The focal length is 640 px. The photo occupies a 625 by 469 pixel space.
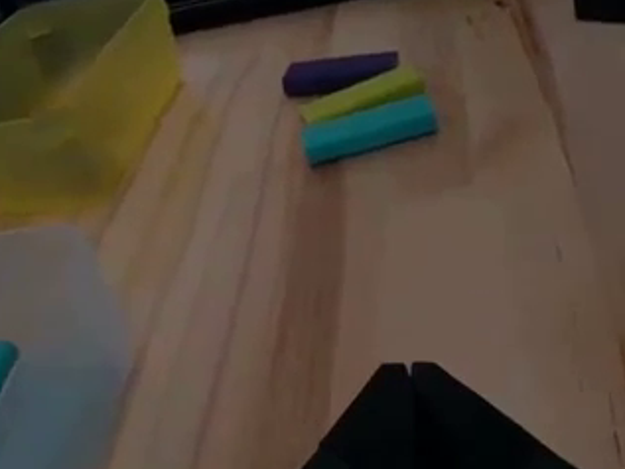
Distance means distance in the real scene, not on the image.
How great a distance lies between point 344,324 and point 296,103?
205 mm

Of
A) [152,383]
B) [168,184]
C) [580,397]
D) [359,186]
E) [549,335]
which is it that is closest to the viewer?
[580,397]

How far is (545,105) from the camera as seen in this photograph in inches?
14.24

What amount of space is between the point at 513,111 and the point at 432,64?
0.086 m

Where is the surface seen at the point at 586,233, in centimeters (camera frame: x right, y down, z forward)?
(12.3, -0.1, 28.0)

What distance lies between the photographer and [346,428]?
0.078 metres

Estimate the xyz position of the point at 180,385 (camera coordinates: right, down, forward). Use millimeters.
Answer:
(-57, 65, 275)

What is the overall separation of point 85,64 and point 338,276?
1.121ft

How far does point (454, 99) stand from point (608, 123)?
0.304 feet

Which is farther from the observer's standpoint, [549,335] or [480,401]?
[549,335]

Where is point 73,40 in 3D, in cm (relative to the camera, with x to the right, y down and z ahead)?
(-18.7, -15.3, 52.7)

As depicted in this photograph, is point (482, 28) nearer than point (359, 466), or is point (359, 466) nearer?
point (359, 466)

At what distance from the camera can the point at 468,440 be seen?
7.3cm

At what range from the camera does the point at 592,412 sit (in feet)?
0.703

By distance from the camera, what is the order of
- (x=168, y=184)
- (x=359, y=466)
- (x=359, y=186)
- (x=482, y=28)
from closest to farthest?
1. (x=359, y=466)
2. (x=359, y=186)
3. (x=168, y=184)
4. (x=482, y=28)

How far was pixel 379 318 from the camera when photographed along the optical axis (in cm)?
27.4

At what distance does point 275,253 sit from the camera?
1.066ft

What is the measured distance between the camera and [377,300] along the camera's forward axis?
283 mm

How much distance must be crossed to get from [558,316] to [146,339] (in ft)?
0.606

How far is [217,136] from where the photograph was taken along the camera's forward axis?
1.407ft

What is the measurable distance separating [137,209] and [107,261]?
1.70 inches

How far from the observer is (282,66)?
0.483 m

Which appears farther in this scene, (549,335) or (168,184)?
(168,184)
